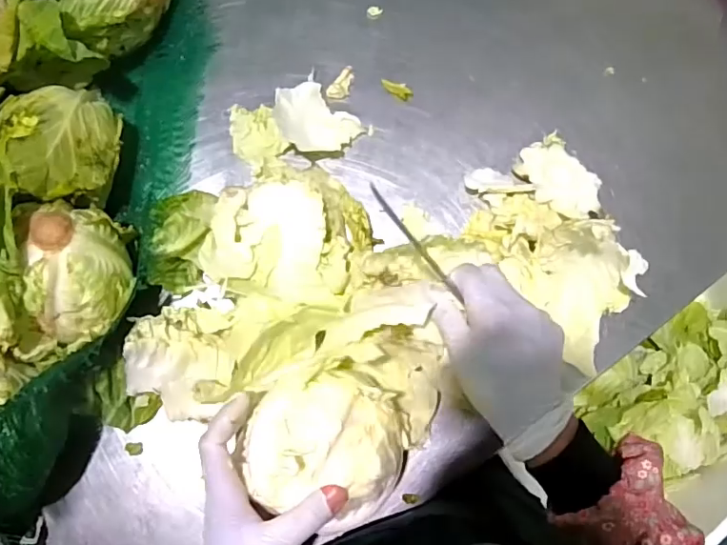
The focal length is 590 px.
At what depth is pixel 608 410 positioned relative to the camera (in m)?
0.83

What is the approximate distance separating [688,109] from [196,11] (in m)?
0.49

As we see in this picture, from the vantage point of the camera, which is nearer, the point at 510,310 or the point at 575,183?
the point at 510,310

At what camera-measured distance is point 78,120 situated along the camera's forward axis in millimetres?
415

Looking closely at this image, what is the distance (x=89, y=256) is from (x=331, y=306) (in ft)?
0.60

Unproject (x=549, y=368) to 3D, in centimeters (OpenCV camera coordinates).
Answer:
(12.1, 6.0, 36.4)

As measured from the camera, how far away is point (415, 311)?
382 mm

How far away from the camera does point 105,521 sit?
1.492ft

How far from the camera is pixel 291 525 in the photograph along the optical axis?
33.5 cm

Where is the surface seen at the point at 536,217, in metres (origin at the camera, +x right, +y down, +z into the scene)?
(0.134, -0.046, 0.444)

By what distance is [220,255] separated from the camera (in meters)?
0.44

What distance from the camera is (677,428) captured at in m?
0.78

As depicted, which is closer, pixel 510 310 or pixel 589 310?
pixel 510 310

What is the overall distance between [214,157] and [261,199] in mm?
70

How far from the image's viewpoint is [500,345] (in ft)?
1.15

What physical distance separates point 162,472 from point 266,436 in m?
0.16

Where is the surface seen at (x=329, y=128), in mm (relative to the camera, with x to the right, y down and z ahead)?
(-30, -128, 502)

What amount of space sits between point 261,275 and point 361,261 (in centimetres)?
8.0

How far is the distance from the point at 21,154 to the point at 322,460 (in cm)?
33.0

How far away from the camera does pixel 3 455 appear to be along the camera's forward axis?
0.34 m
